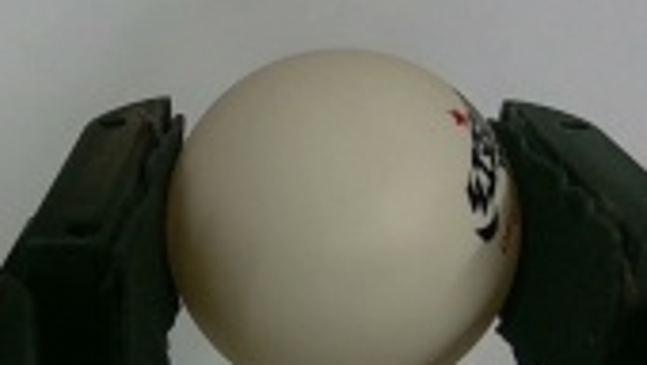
- Tell me the distance between the camera and the spot at <313, 9>.
- 0.281 m
- Estimate depth: the spot at <1, 108>.
- 0.268 m
- Please report the distance between the lens and the spot at <28, 104>.
- 0.269 m
- Tell me if the spot at <450, 51> is nearer to the camera than 0.61 m. Return a boolean.
- true
- Camera distance of the spot at <28, 184>?
- 0.263 m
- I want to know how far the spot at <614, 66> is from the camera.
- 0.281 m
